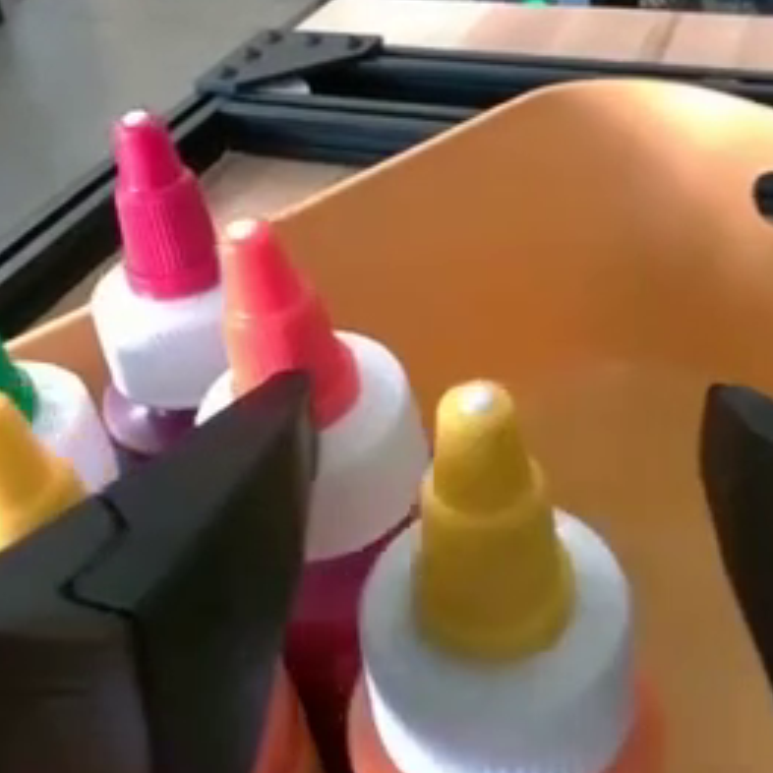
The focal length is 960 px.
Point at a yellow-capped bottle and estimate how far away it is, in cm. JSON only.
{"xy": [491, 585], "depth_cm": 8.3}
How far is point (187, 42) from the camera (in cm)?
277.4
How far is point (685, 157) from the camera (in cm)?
23.8
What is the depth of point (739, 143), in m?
0.228
